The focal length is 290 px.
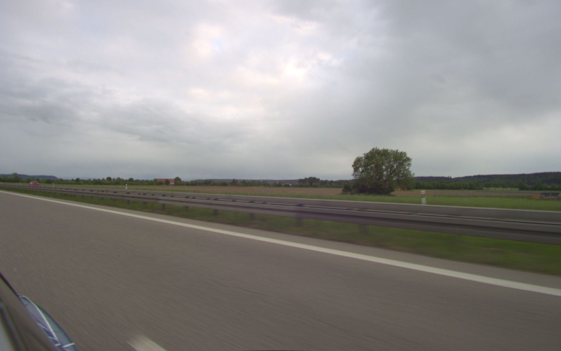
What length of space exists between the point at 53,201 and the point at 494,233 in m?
25.1

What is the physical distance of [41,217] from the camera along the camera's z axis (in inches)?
463

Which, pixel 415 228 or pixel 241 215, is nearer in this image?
pixel 415 228

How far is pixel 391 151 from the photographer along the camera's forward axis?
79.8 m

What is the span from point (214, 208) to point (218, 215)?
574mm

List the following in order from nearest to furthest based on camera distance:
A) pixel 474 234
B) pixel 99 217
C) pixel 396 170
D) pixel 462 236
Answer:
pixel 474 234 < pixel 462 236 < pixel 99 217 < pixel 396 170

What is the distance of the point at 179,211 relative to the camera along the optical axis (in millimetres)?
12640

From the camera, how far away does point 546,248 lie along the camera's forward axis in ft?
17.9

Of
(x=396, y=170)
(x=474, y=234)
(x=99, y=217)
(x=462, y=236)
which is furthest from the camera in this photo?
(x=396, y=170)

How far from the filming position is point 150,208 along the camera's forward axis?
46.0 feet

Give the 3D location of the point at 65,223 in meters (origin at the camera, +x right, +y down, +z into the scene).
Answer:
(-7.31, 1.63, 10.10)

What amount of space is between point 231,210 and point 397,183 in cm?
7094

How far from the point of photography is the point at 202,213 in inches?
453

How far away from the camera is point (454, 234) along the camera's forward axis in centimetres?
587

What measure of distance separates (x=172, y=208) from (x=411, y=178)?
7082 cm

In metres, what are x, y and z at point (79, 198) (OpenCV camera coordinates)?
(-14.44, 1.72, 21.37)

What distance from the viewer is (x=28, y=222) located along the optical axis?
10.3 meters

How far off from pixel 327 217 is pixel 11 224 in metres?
10.5

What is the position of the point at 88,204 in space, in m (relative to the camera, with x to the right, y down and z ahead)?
(-11.48, 1.80, 17.85)

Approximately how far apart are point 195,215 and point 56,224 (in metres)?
4.47

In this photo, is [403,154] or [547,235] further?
[403,154]

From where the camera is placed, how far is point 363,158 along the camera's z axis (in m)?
77.5

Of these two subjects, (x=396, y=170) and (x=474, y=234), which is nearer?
(x=474, y=234)
